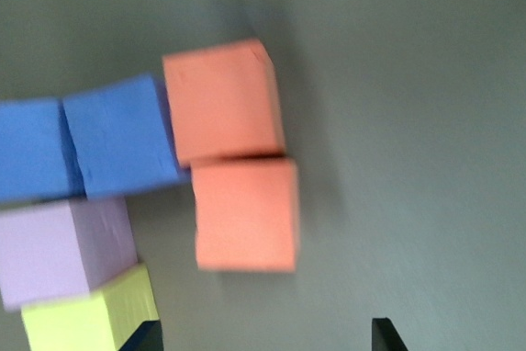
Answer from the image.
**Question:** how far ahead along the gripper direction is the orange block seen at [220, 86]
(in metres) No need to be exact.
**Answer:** 0.05 metres.

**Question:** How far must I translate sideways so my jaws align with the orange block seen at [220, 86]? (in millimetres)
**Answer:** 29 millimetres left.

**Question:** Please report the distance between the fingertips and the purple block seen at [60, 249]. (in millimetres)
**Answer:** 145 millimetres.

